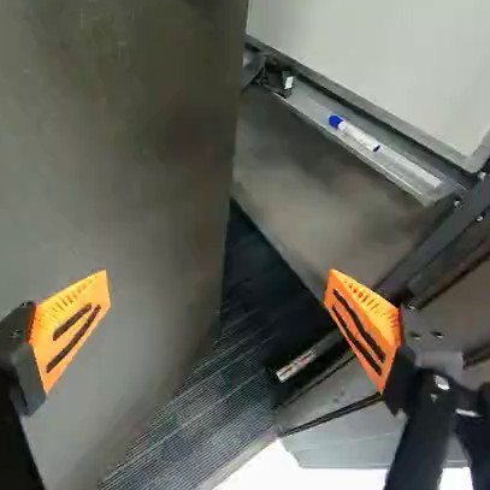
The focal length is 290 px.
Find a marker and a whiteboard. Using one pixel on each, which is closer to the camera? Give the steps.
Marker: pixel (364, 140), depth ≈ 56.9 cm
Whiteboard: pixel (444, 17), depth ≈ 41.6 cm
Depths: 41.6 < 56.9
Closer to the camera: whiteboard
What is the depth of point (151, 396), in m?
0.684
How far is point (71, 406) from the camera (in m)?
0.397
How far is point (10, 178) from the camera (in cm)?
17.7
